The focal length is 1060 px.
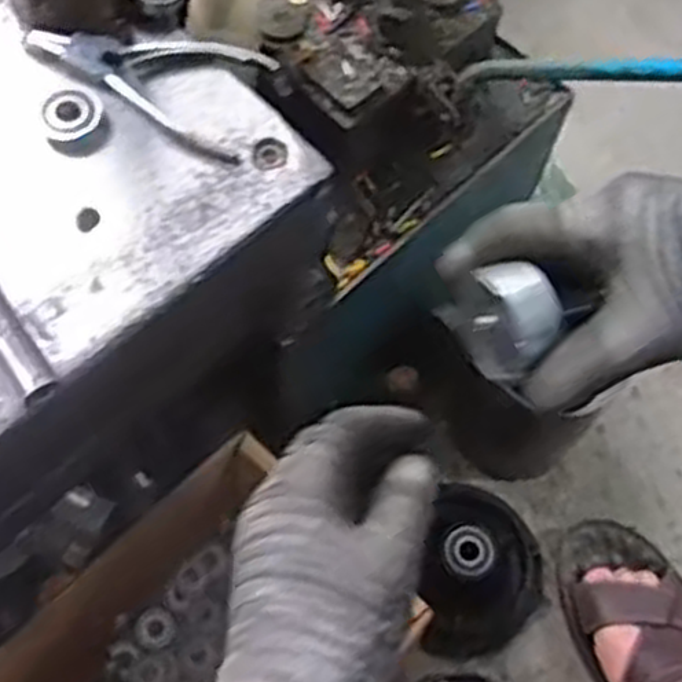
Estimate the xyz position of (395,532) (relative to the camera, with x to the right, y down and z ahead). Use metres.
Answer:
(0.022, 0.078, 0.437)

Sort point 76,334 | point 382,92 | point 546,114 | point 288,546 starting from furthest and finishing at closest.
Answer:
1. point 546,114
2. point 382,92
3. point 76,334
4. point 288,546

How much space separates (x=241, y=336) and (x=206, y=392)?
0.607 feet

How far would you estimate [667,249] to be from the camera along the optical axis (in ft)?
1.383

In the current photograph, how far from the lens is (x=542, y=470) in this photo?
3.254 feet

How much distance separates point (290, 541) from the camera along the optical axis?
43.2cm

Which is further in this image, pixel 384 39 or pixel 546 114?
pixel 546 114

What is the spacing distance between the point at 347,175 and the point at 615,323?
333mm

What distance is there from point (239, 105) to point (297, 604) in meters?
0.292

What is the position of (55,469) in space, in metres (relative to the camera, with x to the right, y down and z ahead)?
(-0.168, 0.076, 0.627)

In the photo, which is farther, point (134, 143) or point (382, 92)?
point (382, 92)

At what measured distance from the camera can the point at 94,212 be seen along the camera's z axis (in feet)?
1.838

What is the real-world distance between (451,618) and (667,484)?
9.86 inches

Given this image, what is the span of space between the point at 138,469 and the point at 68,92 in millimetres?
401

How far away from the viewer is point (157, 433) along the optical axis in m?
0.877

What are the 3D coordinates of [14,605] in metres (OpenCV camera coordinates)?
(-0.263, 0.213, 0.860)

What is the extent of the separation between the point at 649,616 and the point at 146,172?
0.580 metres

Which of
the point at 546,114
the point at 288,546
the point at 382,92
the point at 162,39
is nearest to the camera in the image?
the point at 288,546

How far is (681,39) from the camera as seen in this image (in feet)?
3.961

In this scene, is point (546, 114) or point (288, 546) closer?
point (288, 546)

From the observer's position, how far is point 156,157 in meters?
0.573

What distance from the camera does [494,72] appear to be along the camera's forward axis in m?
0.671

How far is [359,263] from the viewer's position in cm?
76.1
